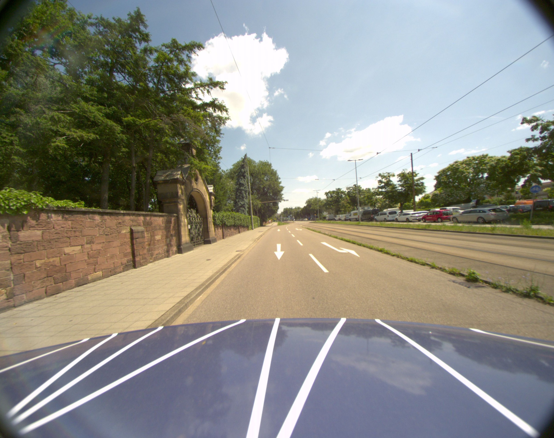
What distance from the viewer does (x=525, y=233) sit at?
9.29 metres

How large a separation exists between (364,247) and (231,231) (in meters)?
13.5

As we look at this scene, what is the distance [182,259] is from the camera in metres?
8.56

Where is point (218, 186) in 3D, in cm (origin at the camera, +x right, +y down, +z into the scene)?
(-469, -274, 1533)

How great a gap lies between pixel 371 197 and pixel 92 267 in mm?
47656

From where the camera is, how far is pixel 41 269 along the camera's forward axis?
4074 millimetres

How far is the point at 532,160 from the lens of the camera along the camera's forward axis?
55.4 ft

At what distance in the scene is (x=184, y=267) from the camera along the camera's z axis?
23.1ft

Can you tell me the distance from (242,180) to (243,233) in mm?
15564

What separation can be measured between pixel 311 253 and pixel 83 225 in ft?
25.4

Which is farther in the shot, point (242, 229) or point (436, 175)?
point (436, 175)

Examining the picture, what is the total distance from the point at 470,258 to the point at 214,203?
14.0m

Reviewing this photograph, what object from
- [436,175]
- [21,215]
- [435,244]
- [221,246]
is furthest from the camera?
[436,175]

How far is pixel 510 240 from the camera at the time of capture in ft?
29.0

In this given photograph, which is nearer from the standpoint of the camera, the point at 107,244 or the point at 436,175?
the point at 107,244

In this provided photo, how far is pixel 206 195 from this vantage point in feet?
44.2

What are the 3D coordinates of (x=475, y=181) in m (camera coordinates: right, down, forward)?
(42.85, -8.49, 42.20)

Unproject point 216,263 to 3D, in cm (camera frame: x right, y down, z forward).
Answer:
(-239, 162, 751)

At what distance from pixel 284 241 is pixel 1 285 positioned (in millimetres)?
12430

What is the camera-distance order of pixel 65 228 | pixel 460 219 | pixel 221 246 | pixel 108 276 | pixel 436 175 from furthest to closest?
1. pixel 436 175
2. pixel 460 219
3. pixel 221 246
4. pixel 108 276
5. pixel 65 228

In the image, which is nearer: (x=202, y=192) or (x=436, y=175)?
(x=202, y=192)

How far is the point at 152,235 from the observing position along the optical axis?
759 cm

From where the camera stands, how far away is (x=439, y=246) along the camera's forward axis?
8.74 metres
